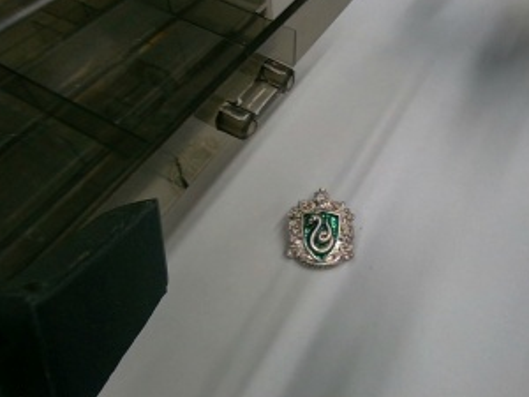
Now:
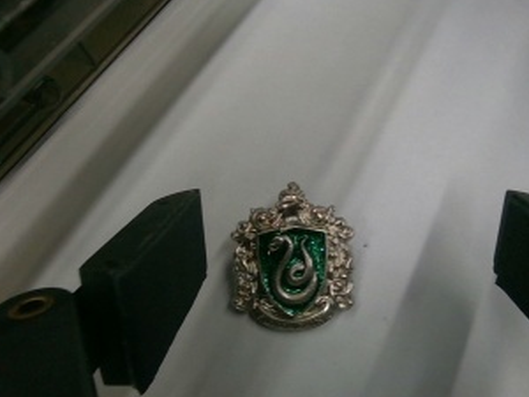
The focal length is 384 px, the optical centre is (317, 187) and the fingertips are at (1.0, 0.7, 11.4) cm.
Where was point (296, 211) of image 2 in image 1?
[324, 203]
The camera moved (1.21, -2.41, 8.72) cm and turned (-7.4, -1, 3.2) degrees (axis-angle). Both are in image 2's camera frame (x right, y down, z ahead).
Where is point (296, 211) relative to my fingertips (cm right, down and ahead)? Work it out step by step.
Match in image 1: (324, 203)
Lens distortion: small
Without the rotation = (324, 203) rotated by (7.4, 1, -3.2) degrees = (330, 153)
Shift in y = 153 - 211 = -58 px
Pixels from centre = 153 - 187 = -34 px
Depth = (focal length * move down - pixels from centre * move ahead) / shift = (384 * (-2.41) - (-34) * 8.72) / (-58) = (-925.44 - (-296.48)) / (-58) = -628.96 / (-58) = 10.8 cm
Right of the camera = (x - centre x) * depth / focal length = (296 - 317) * 10.8 / 384 = -0.6 cm
Down from the camera = (y - centre y) * depth / focal length = (211 - 187) * 10.8 / 384 = 0.7 cm
Offset = (right, down, depth) - fingertips = (-0.6, 0.7, 10.8) - (1.0, 0.7, 11.4) = (-1.6, 0.0, -0.6) cm
Would closing now pinch that exact spot? yes
